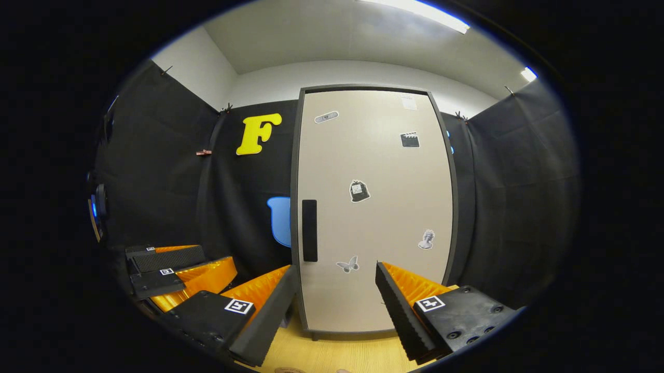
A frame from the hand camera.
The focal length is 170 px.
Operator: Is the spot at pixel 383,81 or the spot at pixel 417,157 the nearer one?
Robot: The spot at pixel 417,157.
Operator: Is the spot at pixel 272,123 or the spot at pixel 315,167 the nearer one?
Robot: The spot at pixel 315,167.
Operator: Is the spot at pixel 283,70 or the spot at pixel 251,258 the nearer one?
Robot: The spot at pixel 251,258.
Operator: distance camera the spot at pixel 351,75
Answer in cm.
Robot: Around 109.1 cm.
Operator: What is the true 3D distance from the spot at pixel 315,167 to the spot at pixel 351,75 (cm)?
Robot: Around 129.2 cm.
